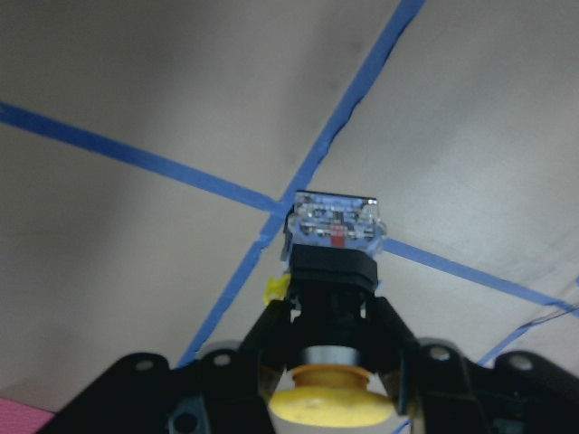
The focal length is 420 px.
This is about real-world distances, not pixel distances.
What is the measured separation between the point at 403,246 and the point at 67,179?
193 millimetres

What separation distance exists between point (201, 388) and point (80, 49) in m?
0.145

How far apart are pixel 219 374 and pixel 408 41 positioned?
0.162 metres

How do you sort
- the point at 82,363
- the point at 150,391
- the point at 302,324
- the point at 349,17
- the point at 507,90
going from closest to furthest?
1. the point at 150,391
2. the point at 302,324
3. the point at 349,17
4. the point at 507,90
5. the point at 82,363

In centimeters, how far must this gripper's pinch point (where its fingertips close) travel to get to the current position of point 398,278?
14.0

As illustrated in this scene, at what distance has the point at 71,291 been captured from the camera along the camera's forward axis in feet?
0.815

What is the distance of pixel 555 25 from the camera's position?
0.197 m

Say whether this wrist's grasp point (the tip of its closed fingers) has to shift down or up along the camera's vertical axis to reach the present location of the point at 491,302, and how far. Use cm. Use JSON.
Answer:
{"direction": "down", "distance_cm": 2.7}

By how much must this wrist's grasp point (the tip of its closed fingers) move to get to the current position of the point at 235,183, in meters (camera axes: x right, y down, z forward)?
(-0.043, -0.055, 0.062)

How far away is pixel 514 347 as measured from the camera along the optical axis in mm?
369

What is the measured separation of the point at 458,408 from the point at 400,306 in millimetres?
230

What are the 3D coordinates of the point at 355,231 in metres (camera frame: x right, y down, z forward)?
(0.022, 0.006, 0.160)

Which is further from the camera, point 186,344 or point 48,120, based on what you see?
point 186,344

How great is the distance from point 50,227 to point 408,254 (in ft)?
0.684

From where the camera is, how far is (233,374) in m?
0.102

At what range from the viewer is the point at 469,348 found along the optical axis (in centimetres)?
35.7

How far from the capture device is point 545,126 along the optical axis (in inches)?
9.06

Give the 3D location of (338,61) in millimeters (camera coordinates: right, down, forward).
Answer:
(19, -70, 191)

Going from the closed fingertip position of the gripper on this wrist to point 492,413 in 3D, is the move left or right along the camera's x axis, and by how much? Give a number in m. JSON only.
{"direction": "right", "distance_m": 0.034}

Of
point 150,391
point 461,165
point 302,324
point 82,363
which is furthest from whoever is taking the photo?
point 82,363

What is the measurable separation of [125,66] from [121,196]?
0.067 meters

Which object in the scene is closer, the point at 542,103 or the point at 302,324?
the point at 302,324

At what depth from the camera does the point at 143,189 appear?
0.705 ft

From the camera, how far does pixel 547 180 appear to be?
0.834ft

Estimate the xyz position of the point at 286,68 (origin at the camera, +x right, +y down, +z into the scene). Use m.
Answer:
(-0.005, -0.066, 0.190)

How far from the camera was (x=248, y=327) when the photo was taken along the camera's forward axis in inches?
11.57

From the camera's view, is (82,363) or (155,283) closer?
(155,283)
